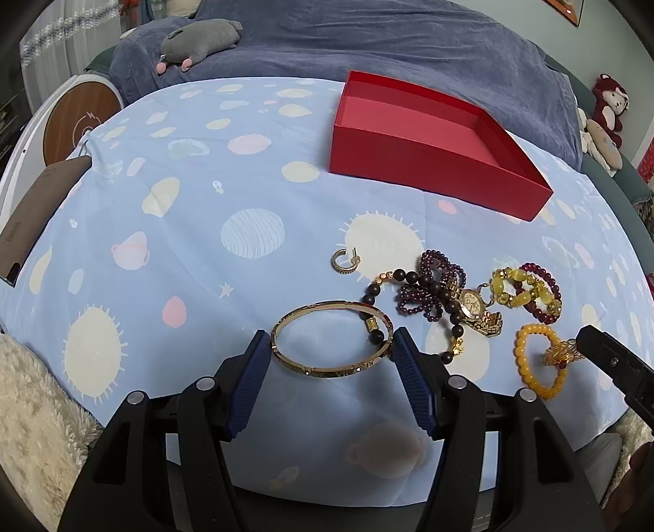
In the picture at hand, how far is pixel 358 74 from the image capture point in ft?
1.03

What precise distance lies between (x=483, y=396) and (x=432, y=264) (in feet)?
0.38

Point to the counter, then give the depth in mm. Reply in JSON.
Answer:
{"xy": [163, 245], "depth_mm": 160}

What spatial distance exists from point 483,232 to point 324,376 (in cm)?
18.6

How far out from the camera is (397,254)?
176 millimetres

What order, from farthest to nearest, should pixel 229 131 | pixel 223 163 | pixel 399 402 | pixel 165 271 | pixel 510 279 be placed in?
1. pixel 229 131
2. pixel 223 163
3. pixel 510 279
4. pixel 165 271
5. pixel 399 402

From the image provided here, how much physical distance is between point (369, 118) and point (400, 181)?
0.15 metres

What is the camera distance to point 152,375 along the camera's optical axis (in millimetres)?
111

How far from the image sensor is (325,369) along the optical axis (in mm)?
120

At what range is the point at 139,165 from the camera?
21.7cm

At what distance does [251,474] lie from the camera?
9.1cm

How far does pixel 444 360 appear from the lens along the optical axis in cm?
13.2

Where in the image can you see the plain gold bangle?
[329, 339]

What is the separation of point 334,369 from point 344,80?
0.90 m

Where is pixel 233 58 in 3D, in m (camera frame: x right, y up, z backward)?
(-0.364, 0.804, -0.699)

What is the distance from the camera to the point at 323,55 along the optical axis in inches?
29.77

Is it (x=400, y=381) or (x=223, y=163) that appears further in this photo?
(x=223, y=163)

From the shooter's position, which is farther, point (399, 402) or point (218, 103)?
point (218, 103)

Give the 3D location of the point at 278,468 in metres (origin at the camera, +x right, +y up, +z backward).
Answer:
(-0.024, -0.098, -0.094)
